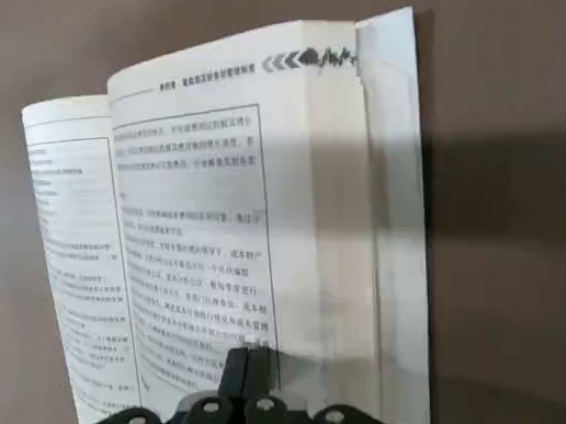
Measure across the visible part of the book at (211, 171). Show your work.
True size: about 13.2 cm
Edge pixels: (208, 43), (218, 379)
Apparent size = sqrt((218 - 208)^2 + (379 - 43)^2) = 336 px
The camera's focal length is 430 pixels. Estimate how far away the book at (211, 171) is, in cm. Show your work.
Distance = focal length * true size / apparent size = 430 * 13.2 / 336 = 16.9 cm
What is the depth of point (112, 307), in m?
0.255
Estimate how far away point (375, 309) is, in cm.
14.8
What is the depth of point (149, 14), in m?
0.230
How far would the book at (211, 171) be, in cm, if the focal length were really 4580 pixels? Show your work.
Distance = focal length * true size / apparent size = 4580 * 13.2 / 336 = 179.9 cm
